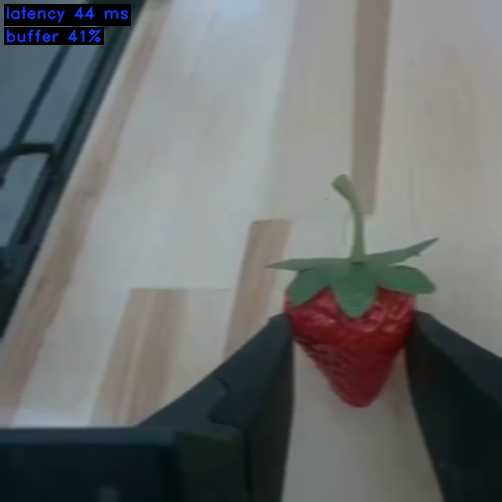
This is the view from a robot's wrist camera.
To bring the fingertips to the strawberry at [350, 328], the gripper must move 0 centimeters left, 1 centimeter up and 1 centimeter back.
